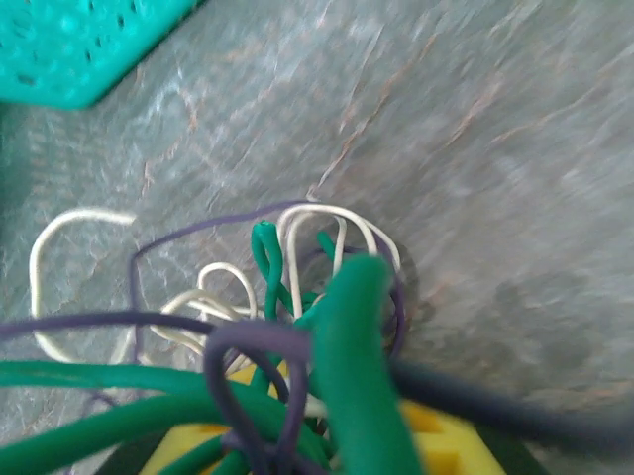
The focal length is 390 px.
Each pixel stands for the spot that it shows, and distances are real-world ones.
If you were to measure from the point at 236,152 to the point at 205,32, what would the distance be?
6.1 cm

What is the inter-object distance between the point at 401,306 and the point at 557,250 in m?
0.039

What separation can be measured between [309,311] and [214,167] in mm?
70

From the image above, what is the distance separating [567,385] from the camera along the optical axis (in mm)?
83

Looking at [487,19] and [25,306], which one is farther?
[25,306]

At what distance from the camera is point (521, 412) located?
3.36 inches

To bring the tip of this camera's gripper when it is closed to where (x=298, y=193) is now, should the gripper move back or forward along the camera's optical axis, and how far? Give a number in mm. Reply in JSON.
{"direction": "forward", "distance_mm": 30}

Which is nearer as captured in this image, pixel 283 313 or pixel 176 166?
pixel 283 313

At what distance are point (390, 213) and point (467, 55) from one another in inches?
1.91

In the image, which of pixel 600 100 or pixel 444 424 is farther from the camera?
pixel 600 100

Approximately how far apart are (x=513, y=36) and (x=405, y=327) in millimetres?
82

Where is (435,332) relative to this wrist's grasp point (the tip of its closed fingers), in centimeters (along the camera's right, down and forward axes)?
(2.8, -1.0, 0.4)

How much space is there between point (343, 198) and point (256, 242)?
0.030m

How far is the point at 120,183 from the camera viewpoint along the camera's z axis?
0.167m

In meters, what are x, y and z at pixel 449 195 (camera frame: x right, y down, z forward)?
(0.034, -0.010, 0.102)

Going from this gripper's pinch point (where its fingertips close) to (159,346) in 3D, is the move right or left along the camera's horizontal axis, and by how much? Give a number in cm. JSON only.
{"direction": "left", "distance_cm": 5.8}

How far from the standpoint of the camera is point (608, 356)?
0.080 metres

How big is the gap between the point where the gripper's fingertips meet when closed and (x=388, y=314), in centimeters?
2.4

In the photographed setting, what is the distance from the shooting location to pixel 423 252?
102 mm

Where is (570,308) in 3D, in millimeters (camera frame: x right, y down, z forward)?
(55, 16, 85)

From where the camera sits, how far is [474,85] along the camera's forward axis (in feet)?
0.342

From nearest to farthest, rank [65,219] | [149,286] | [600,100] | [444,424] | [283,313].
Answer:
[444,424] → [600,100] → [283,313] → [149,286] → [65,219]

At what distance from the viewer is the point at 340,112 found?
0.402ft

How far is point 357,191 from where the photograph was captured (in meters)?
0.114

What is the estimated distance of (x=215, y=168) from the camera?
0.468 ft

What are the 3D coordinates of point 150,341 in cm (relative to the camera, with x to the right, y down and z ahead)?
(-6.3, 3.9, 14.1)

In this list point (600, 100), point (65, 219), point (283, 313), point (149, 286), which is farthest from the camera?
point (65, 219)
